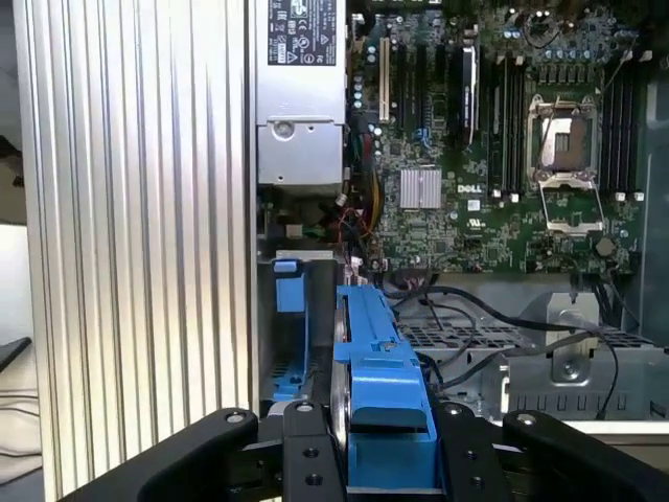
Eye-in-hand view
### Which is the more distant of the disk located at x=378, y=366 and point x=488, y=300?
Point x=488, y=300.

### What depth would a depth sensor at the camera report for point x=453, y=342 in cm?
40.8 centimeters.

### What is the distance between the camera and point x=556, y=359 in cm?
38.4 centimeters.

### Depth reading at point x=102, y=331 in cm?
49.4 centimeters.

